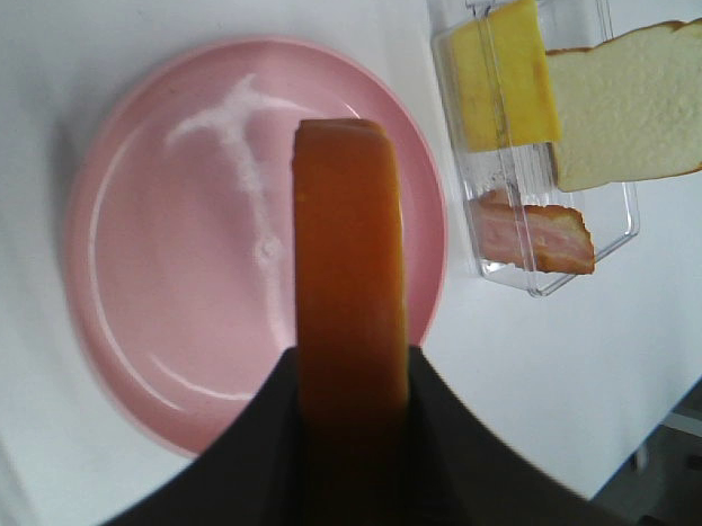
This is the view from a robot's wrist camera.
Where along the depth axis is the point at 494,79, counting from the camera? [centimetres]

Around 32.9 cm.

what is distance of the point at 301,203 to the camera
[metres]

Around 0.088 m.

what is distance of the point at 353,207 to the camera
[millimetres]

Around 88 mm.

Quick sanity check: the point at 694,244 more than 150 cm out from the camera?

No.

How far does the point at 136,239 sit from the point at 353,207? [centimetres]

Around 19.2 cm.

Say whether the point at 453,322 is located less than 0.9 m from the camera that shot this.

Yes.

